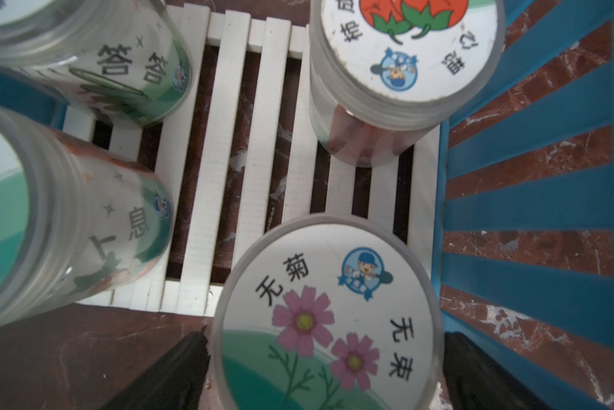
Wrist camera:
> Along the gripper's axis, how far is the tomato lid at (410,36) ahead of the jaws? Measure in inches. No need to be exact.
2 in
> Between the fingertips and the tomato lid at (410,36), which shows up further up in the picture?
the tomato lid at (410,36)
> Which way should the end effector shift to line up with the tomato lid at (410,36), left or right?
right
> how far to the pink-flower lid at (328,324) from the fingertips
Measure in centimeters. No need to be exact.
2 cm
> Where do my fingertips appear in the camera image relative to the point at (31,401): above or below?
above
